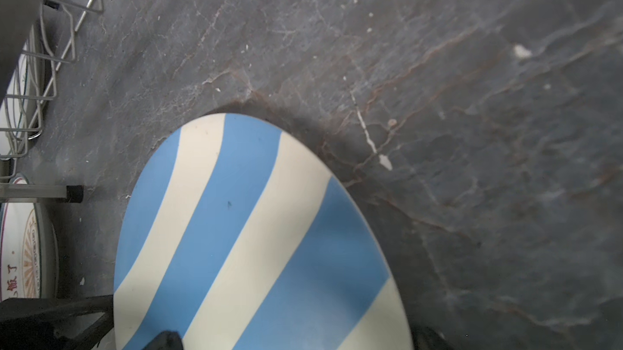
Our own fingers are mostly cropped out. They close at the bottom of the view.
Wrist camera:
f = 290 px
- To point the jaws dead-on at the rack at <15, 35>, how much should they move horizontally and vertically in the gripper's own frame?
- left: 11 cm, up: 8 cm
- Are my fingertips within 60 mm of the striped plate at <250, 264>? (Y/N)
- Y
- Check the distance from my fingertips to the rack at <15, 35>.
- 16 cm
